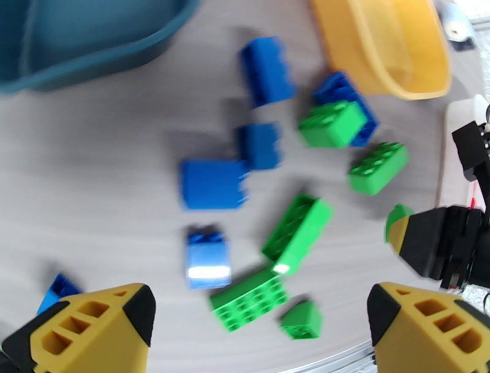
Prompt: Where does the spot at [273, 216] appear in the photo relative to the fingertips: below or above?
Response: Above.

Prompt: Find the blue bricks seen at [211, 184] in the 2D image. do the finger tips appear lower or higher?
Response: Lower.

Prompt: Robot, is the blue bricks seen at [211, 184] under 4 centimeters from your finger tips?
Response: No.

